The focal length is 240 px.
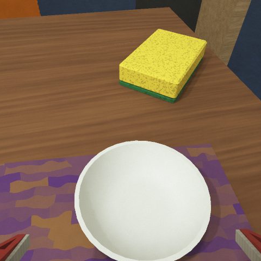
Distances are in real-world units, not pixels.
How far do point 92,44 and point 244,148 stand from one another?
0.26m

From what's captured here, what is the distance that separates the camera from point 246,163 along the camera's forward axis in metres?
0.22

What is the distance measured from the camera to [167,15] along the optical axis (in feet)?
1.46

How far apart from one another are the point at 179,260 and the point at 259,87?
6.638ft

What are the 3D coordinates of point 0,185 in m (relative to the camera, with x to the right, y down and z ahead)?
(-0.105, 0.044, 0.192)

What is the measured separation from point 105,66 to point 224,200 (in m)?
0.22

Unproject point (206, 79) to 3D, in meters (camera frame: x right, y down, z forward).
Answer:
(0.097, -0.066, 0.307)

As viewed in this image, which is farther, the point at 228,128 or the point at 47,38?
the point at 47,38

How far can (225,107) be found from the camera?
27.0 centimetres

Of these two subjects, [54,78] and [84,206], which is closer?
[84,206]

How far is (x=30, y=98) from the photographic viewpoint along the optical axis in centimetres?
26.9

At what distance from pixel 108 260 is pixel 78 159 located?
0.09 metres

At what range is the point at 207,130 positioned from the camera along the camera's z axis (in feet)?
0.80

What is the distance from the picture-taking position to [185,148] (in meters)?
0.23

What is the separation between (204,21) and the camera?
137.3 centimetres

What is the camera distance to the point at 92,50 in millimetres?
347
